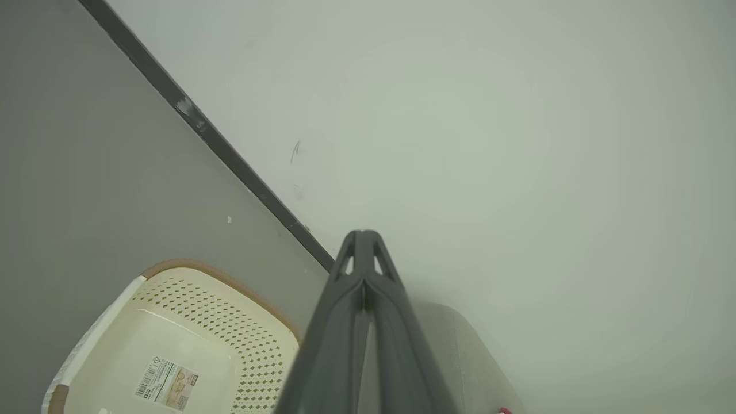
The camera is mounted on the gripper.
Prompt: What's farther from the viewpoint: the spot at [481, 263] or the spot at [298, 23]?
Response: the spot at [481, 263]

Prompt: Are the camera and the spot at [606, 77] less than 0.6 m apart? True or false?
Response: true

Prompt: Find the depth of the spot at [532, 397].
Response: roughly 1.074 m

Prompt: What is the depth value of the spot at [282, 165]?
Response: roughly 0.623 m

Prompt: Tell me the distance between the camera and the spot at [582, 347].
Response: roughly 0.840 m

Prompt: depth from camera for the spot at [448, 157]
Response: roughly 0.549 m

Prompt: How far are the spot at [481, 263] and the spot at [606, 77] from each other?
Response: roughly 0.455 m

